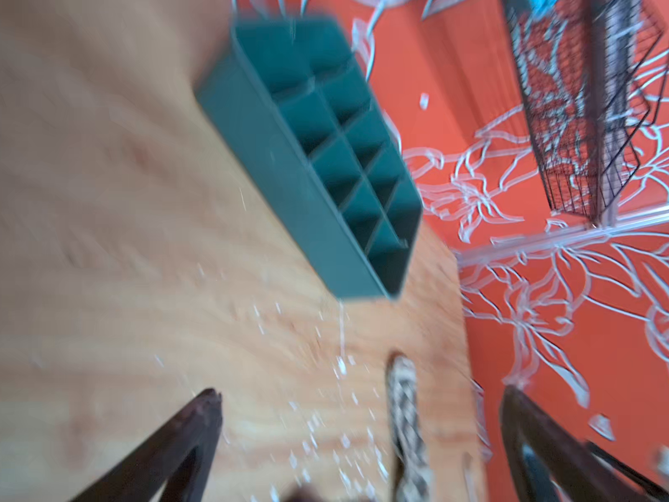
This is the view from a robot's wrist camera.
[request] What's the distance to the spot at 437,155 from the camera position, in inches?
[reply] Roughly 22.6 in from the viewpoint.
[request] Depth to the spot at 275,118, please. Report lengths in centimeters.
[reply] Estimated at 24.9 cm.
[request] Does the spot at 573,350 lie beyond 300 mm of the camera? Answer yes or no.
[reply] Yes.
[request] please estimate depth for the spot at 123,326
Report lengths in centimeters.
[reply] About 20.6 cm from the camera.
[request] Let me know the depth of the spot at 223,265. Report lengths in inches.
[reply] It's 10.7 in away.
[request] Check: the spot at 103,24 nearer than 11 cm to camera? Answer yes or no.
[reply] No.
